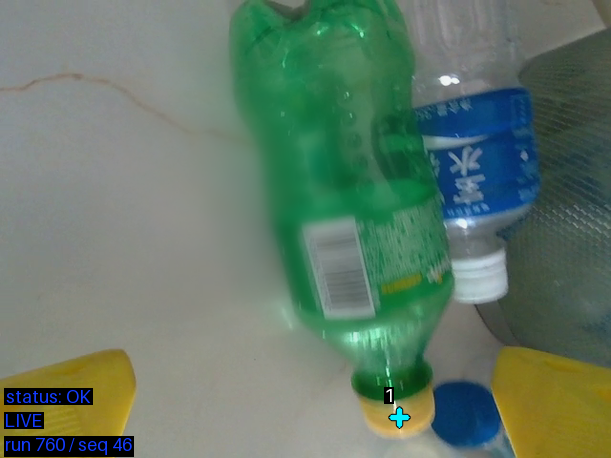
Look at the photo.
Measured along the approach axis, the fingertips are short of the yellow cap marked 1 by 2.7 cm.
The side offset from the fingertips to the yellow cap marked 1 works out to 3.3 cm right.
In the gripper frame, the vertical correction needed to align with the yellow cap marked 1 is 5.3 cm down.
